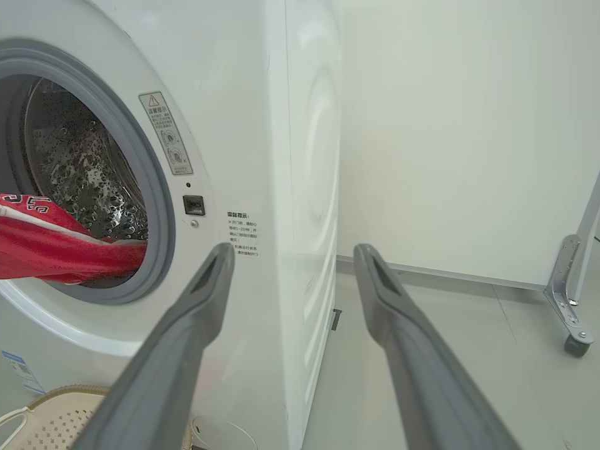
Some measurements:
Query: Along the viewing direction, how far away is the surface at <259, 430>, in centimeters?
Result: About 42.1 centimeters from the camera.
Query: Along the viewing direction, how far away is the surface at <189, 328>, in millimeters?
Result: Close to 72 millimeters.
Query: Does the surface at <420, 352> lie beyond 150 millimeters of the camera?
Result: No
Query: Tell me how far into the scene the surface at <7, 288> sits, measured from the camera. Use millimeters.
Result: Estimated at 442 millimeters.
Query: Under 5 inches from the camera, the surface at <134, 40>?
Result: No
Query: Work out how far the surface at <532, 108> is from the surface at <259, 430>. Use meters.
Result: Around 0.794 meters.
